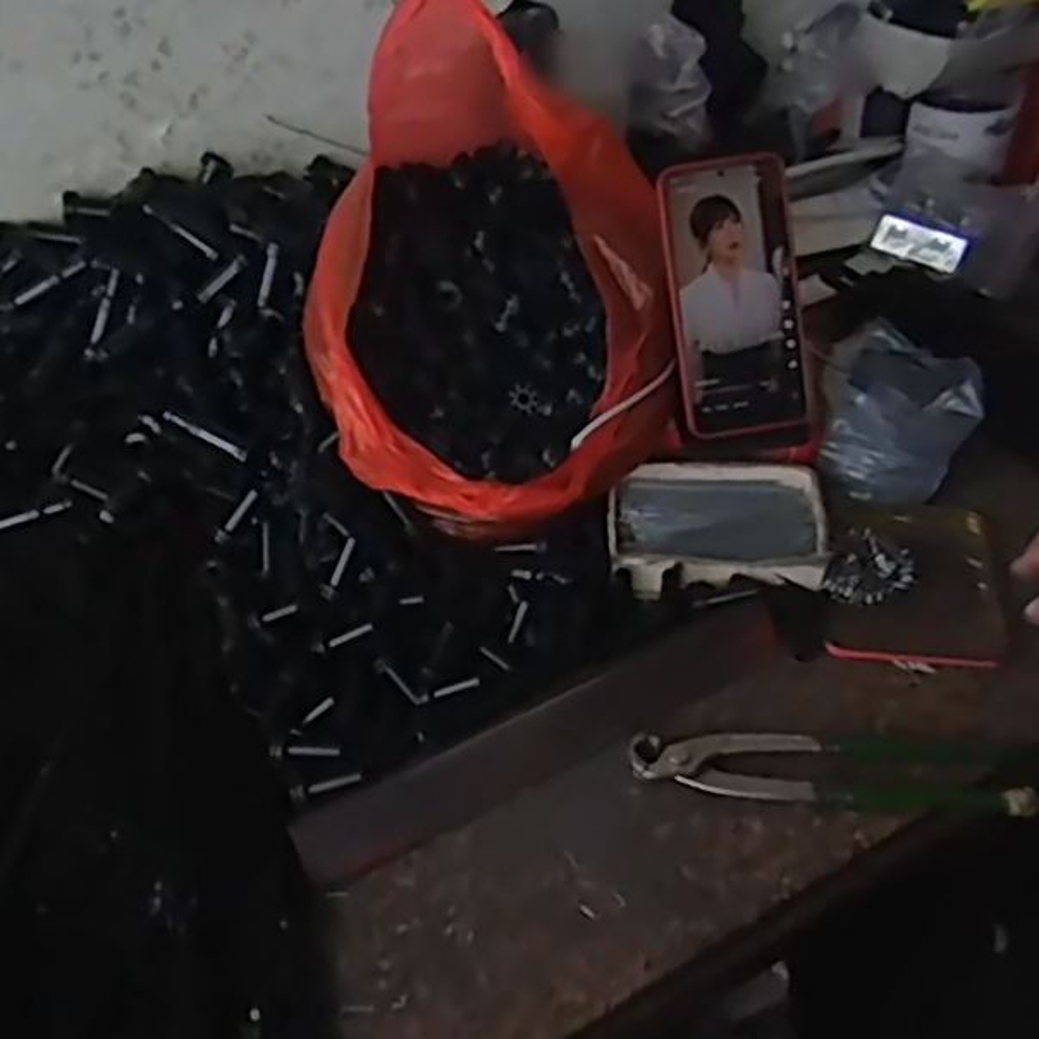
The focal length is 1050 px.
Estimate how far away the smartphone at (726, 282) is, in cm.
63.8
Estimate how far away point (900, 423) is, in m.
0.660
